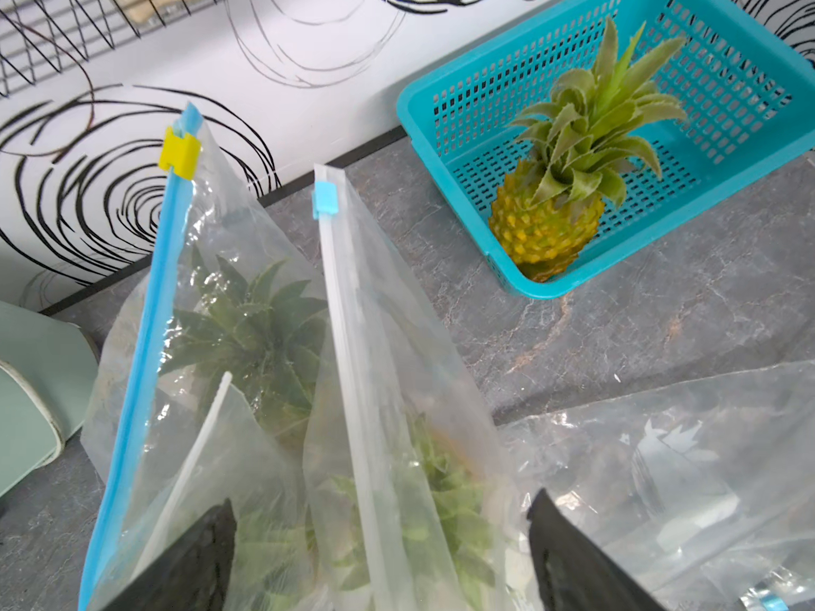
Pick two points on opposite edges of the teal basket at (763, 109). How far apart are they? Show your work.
Real span ≈ 36.1 cm
Edge pixels: (453, 209), (762, 26)
Span in the image = √((762 − 453)² + (209 − 26)²) = 359 px
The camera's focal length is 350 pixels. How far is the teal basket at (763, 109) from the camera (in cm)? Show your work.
Depth = focal length × real span ÷ span in the image = 350 × 36.1 ÷ 359 = 35.2 cm
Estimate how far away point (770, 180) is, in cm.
42.0
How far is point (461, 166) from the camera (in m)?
0.466
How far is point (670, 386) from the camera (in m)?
0.365
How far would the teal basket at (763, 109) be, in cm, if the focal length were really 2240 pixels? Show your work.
Depth = focal length × real span ÷ span in the image = 2240 × 36.1 ÷ 359 = 225.2 cm
